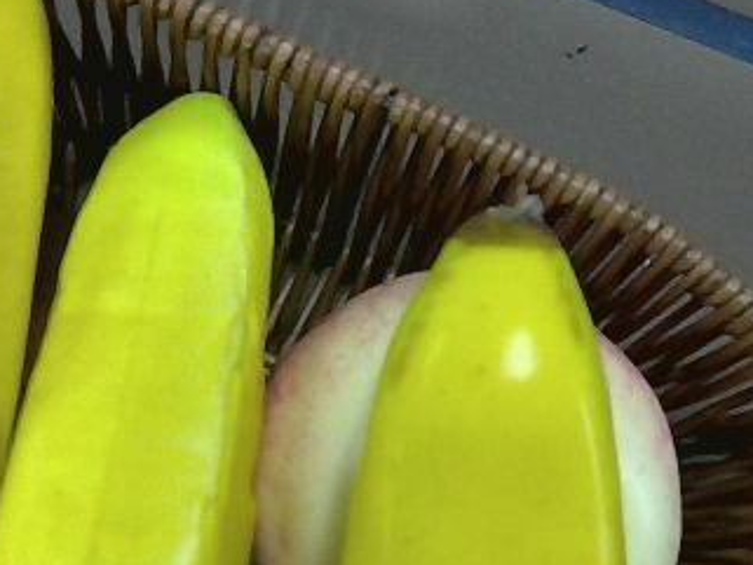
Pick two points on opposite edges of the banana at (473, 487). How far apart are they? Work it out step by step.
Real size ≈ 3.5 cm
Edge pixels: (357, 476), (618, 501)
Apparent size = sqrt((618 - 357)^2 + (501 - 476)^2) = 262 px
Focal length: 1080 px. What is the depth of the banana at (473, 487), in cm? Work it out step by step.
Depth = focal length * real size / apparent size = 1080 * 3.5 / 262 = 14.4 cm
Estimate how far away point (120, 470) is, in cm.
15.9
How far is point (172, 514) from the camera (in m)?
0.16
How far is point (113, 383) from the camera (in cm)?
16.5
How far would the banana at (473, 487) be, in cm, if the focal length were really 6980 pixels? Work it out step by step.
Depth = focal length * real size / apparent size = 6980 * 3.5 / 262 = 93.2 cm
